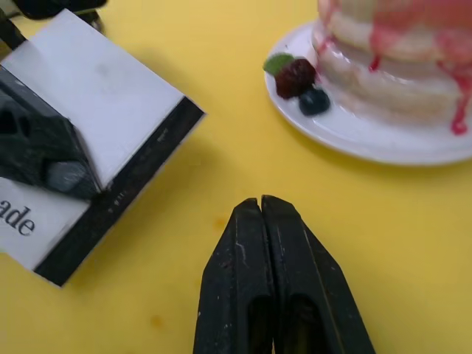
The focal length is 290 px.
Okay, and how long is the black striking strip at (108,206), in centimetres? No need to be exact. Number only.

8

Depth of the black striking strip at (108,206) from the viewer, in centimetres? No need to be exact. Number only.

10

